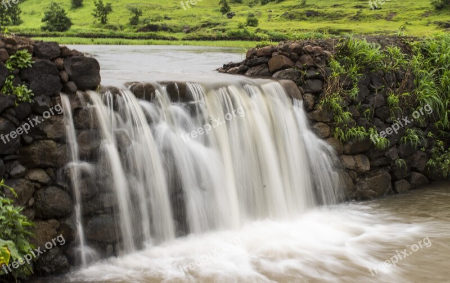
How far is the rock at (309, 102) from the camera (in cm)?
861.7
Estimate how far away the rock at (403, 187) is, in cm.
916.4
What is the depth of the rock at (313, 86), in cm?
882.8
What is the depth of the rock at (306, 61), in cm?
893.8
